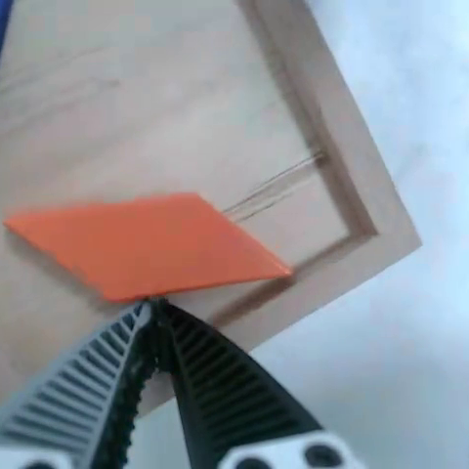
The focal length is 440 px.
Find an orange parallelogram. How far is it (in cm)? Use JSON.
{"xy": [148, 245], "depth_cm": 11.5}
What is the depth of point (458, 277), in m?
0.13
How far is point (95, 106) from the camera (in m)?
0.12
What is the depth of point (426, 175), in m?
0.12
